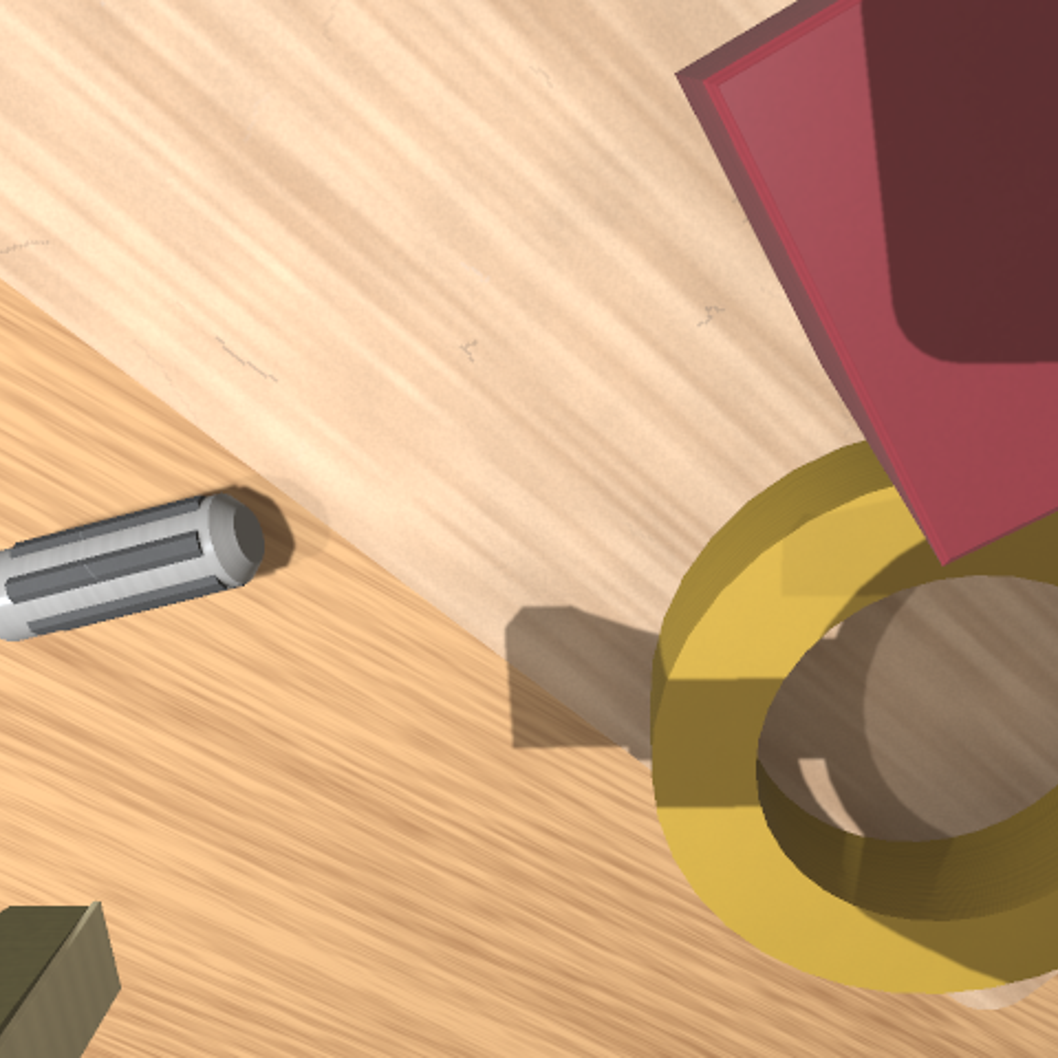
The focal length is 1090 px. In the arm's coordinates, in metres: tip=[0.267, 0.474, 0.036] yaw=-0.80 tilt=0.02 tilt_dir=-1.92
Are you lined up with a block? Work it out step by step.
Block: pixel (1054, 225)
Spot straight below the gripper: (646, 526)
Error right in the image ≈ 0.038 m
Error up in the image ≈ 0.068 m
Image right, in the arm's axes = (cos(yaw), sin(yaw)) = (cos(-0.80), sin(-0.80)) = (0.697, -0.717)
Image up, in the arm's axes = (-sin(yaw), cos(yaw)) = (0.717, 0.697)
Move = error right × image right + error up × image up = 0.038 × (0.697, -0.717) + 0.068 × (0.717, 0.697) = (0.075, 0.020) m
New position = tip + move = (0.267, 0.474) + (0.075, 0.020) = (0.342, 0.494) m
Distance to move = √(0.075² + 0.020²) = 0.078 m
Lined up (within 0.02 m)? 0.078 ≥ 0.02, so no
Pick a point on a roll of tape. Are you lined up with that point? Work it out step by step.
Roll of tape: pixel (1012, 869)
Spot straight below the gripper: (646, 526)
Error right in the image ≈ 0.075 m
Error up in the image ≈ -0.070 m
Image right, in the arm's axes = (cos(yaw), sin(yaw)) = (cos(-0.80), sin(-0.80)) = (0.697, -0.717)
Image up, in the arm's axes = (-sin(yaw), cos(yaw)) = (0.717, 0.697)
Move = error right × image right + error up × image up = 0.075 × (0.697, -0.717) + (-0.070) × (0.717, 0.697) = (0.002, -0.103) m
New position = tip + move = (0.267, 0.474) + (0.002, -0.103) = (0.269, 0.371) m
Distance to move = √(0.002² + (-0.103)²) = 0.103 m
Lined up (within 0.02 m)? 0.103 ≥ 0.02, so no
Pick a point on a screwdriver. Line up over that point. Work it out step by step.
Screwdriver: pixel (115, 567)
Spot straight below the gripper: (646, 526)
Error right in the image ≈ -0.093 m
Error up in the image ≈ 0.001 m
Image right, in the arm's axes = (cos(yaw), sin(yaw)) = (cos(-0.80), sin(-0.80)) = (0.697, -0.717)
Image up, in the arm's axes = (-sin(yaw), cos(yaw)) = (0.717, 0.697)
Move = error right × image right + error up × image up = -0.093 × (0.697, -0.717) + 0.001 × (0.717, 0.697) = (-0.064, 0.067) m
New position = tip + move = (0.267, 0.474) + (-0.064, 0.067) = (0.203, 0.541) m
Distance to move = √((-0.064)² + 0.067²) = 0.093 m
Lined up to begin with (within 0.02 m)? 0.093 ≥ 0.02, so no
